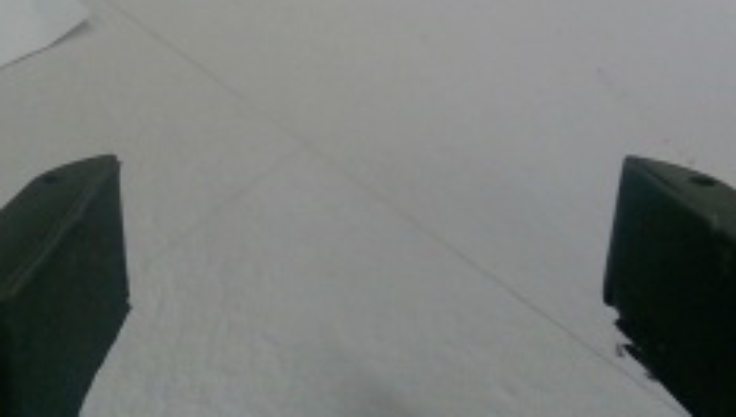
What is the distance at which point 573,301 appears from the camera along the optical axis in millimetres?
169

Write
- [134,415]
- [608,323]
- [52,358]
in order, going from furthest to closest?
[608,323] > [134,415] > [52,358]

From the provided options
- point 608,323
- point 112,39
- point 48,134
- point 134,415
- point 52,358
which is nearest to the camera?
point 52,358

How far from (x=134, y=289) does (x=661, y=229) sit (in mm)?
119

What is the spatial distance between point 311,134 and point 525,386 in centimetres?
8.8

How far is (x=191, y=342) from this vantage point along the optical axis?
0.155 meters

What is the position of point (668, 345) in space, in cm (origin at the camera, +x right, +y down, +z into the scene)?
(3.7, 1.7, 9.0)

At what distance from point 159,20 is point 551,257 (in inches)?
5.75

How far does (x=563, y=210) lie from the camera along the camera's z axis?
0.186 meters

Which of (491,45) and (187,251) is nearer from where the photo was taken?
(187,251)

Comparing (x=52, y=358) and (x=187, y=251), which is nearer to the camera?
(x=52, y=358)

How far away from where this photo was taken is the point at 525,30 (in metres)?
0.231

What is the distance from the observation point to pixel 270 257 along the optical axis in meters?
0.170

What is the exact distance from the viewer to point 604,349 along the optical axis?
0.162m

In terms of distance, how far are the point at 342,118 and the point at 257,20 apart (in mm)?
54

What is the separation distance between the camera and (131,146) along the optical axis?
18.9 centimetres

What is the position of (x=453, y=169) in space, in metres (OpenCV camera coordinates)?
(0.023, -0.011, 0.191)

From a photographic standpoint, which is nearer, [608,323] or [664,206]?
[664,206]

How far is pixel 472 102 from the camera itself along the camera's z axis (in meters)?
0.207

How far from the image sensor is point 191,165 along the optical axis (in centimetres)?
18.6

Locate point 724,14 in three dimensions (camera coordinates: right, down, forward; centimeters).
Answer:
(12.2, -6.7, 24.3)

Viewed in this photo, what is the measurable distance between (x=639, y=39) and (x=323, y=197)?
0.407ft

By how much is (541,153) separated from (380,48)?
62mm
